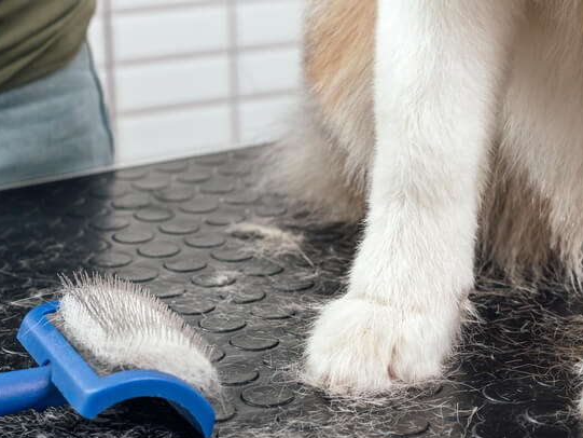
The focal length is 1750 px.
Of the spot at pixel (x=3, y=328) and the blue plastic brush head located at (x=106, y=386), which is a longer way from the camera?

The spot at pixel (x=3, y=328).

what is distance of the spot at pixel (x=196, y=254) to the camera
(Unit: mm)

959 mm.

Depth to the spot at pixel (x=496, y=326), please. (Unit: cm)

88.2 cm.

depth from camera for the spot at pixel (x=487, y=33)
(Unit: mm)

837 mm.

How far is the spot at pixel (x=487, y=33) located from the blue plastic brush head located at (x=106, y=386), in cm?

26.3 cm.

